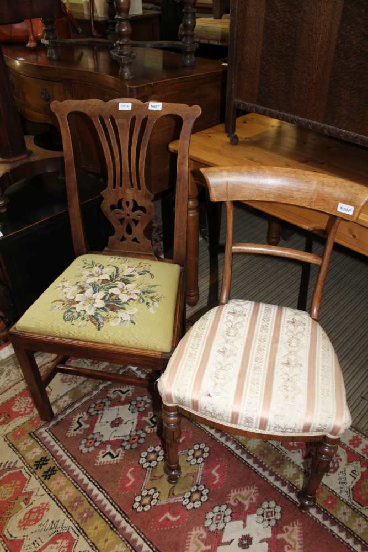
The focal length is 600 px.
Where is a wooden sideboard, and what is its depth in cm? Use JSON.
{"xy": [107, 86], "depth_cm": 226.2}
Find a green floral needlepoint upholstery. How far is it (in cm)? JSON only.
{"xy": [108, 303], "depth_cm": 179.3}
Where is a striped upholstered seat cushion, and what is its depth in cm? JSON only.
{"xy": [259, 372], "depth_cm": 160.8}
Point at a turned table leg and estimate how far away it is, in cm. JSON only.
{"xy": [192, 242], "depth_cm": 224.1}
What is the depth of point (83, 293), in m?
1.829
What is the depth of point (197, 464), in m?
1.907
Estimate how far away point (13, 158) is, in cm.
227.1
